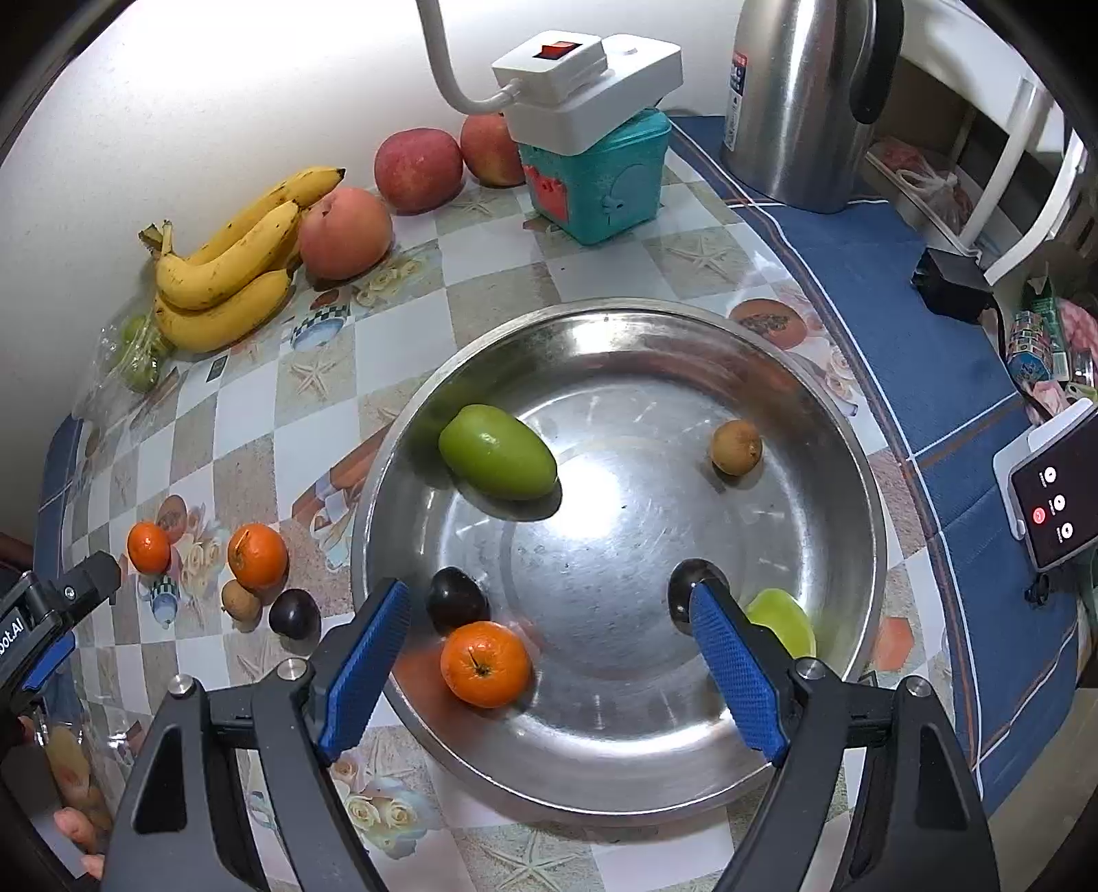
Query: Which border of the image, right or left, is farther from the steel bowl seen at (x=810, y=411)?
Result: left
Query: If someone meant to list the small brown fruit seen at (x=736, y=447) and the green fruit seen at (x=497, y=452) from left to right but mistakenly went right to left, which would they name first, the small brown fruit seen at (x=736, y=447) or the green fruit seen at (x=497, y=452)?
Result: the small brown fruit
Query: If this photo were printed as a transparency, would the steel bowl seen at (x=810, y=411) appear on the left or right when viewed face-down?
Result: left
